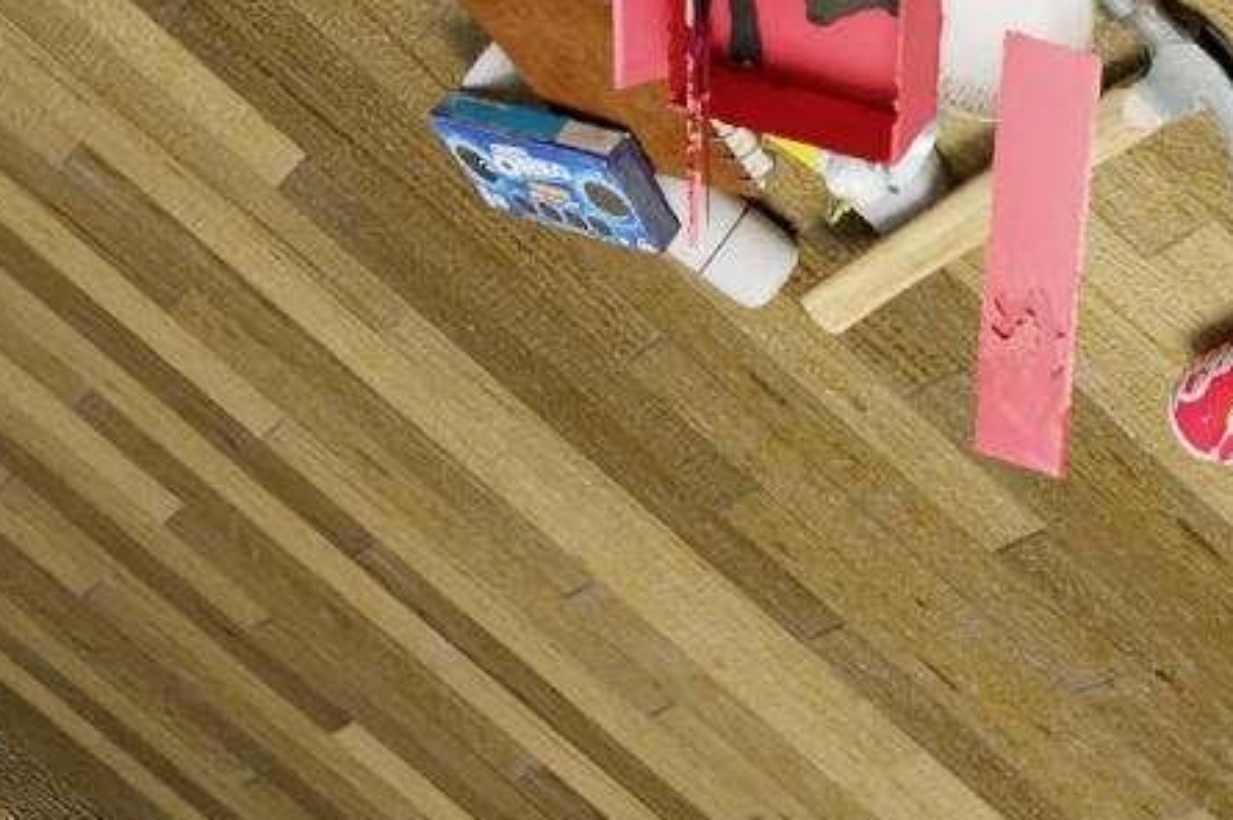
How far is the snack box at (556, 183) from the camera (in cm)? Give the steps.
Opposite edges: (440, 140), (670, 202)
Physical span ≈ 13.8 cm
Apparent span = √((670 − 440)² + (202 − 140)²) = 238 px
Focal length ≈ 2540 px
Distance = focal length × physical span / apparent span = 2540 × 13.8 / 238 = 147.3 cm
